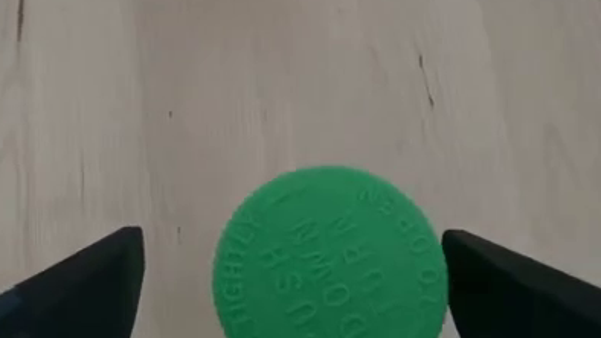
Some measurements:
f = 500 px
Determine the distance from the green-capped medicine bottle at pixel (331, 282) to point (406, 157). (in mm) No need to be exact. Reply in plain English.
The real-world distance between the green-capped medicine bottle at pixel (331, 282) and point (406, 157) is approximately 114 mm.
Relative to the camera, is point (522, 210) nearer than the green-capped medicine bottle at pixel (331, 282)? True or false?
False
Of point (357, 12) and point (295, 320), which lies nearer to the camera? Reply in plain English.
Comparing point (357, 12) and point (295, 320), the smaller distance from the camera belongs to point (295, 320).
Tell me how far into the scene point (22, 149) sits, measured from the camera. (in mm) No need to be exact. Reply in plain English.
Along the camera's viewing axis, point (22, 149) is 187 mm out.
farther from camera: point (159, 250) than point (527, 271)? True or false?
True
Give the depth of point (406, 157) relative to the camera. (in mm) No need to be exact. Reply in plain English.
From the lens, point (406, 157) is about 192 mm away.
